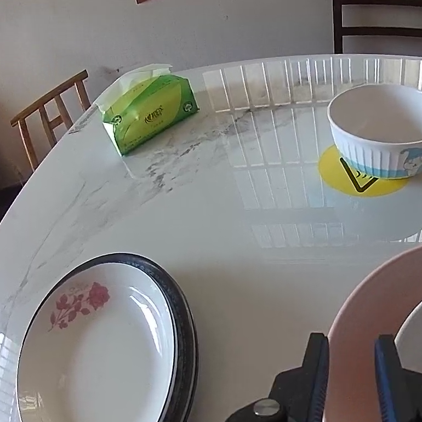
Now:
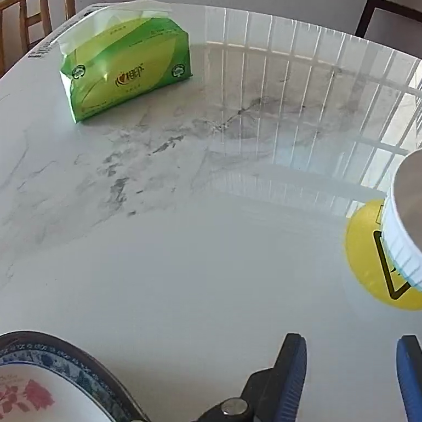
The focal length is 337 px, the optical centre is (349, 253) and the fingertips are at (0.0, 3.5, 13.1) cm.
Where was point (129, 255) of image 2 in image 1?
[169, 210]
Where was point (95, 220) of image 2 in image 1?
[143, 201]
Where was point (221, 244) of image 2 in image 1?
[231, 188]
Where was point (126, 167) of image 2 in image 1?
[163, 168]
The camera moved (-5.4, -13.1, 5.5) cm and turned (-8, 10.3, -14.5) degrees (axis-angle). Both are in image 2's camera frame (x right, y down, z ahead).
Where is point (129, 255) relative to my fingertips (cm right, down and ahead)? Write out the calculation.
Match in image 1: (169, 210)
Lens distortion: too large to triangulate
Depth: about 19.6 cm
Right of the camera: about -15.2 cm
Down from the camera: about 0.1 cm
From the fingertips = (right, down, depth) - fingertips = (-15.2, 0.1, 19.6) - (0.0, 3.5, 13.1) = (-15.2, -3.4, 6.5) cm
Between the fingers? no
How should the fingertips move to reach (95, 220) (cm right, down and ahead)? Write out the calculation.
Match in image 1: (143, 201)
Lens distortion: too large to triangulate
Depth: about 19.8 cm
Right of the camera: about -19.0 cm
Down from the camera: about -2.5 cm
From the fingertips = (right, down, depth) - fingertips = (-19.0, -2.5, 19.8) - (0.0, 3.5, 13.1) = (-19.0, -6.0, 6.7) cm
Between the fingers? no
